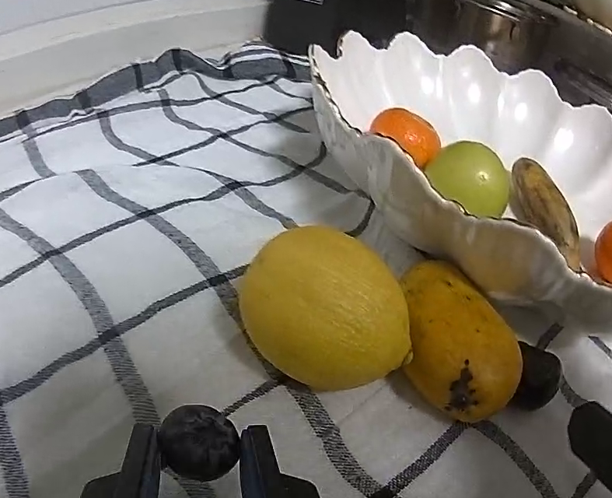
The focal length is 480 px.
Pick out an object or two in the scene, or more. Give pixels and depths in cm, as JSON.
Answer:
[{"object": "orange mango", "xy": [462, 342], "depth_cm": 16.3}, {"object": "dark round fruit", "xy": [537, 377], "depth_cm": 17.6}, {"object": "small dark blueberry", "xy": [201, 451], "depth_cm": 10.8}, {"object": "checked cloth", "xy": [19, 288], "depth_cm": 18.9}, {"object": "yellow lemon", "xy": [322, 307], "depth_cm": 15.3}, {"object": "white scalloped bowl", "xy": [477, 101], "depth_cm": 36.6}]

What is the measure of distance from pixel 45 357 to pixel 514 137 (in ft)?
1.211

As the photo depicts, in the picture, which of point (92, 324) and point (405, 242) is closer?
point (92, 324)

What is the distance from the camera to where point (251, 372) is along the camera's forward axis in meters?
0.177

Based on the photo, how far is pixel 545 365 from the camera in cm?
17.9

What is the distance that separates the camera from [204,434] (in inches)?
4.35

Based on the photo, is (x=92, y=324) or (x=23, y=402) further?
(x=92, y=324)

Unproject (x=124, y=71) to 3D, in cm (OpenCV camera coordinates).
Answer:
(-14.0, -15.1, 35.6)

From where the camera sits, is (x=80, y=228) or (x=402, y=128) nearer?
(x=80, y=228)

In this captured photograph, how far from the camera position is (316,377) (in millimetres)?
157

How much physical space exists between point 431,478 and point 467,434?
0.026 meters

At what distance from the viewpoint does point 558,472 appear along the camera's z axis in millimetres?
164

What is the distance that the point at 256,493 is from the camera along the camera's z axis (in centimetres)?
8.6

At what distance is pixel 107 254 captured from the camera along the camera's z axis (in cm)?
21.4

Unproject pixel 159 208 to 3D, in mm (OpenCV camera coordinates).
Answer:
(-77, -23, 246)

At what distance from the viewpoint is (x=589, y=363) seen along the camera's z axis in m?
0.213

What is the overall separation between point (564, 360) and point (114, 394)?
210mm

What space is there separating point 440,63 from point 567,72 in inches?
12.18
